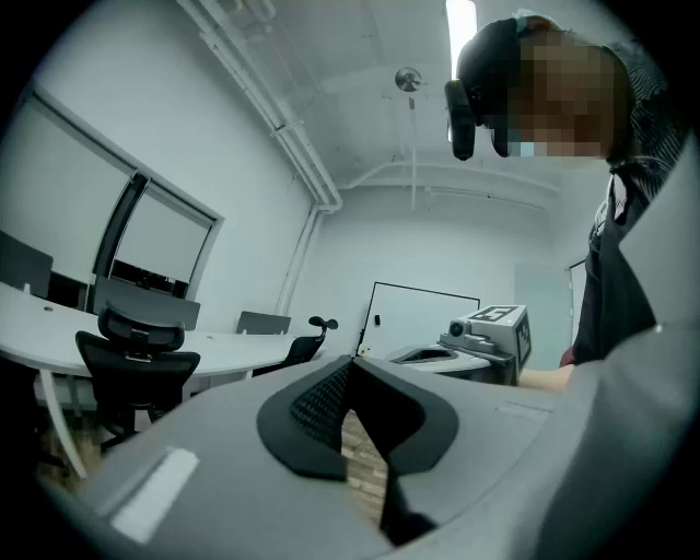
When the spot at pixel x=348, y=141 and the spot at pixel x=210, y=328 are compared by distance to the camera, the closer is the spot at pixel x=210, y=328.
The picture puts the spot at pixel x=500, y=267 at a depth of 1.77 m.
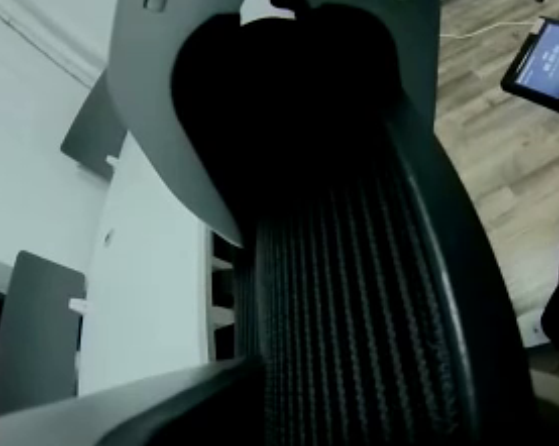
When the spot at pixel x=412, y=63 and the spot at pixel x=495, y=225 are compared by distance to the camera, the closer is the spot at pixel x=412, y=63.
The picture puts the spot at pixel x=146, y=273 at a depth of 0.79 m.
